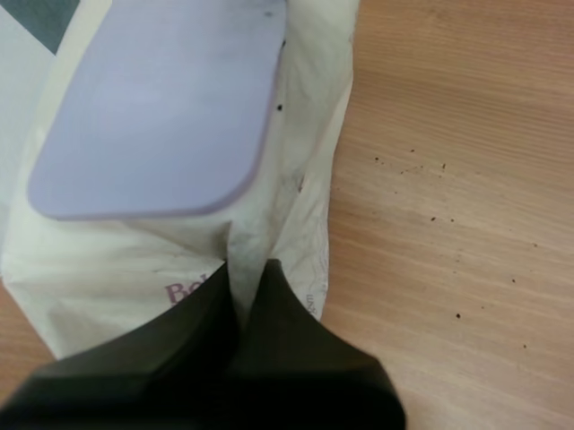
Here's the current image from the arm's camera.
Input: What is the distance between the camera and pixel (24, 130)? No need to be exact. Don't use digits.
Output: seven inches
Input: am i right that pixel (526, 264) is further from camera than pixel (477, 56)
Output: nope
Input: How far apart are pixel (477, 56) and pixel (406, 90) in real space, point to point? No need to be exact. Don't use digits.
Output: two inches
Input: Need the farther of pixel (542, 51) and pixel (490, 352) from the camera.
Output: pixel (542, 51)
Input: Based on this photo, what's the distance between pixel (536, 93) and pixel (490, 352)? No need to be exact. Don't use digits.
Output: six inches
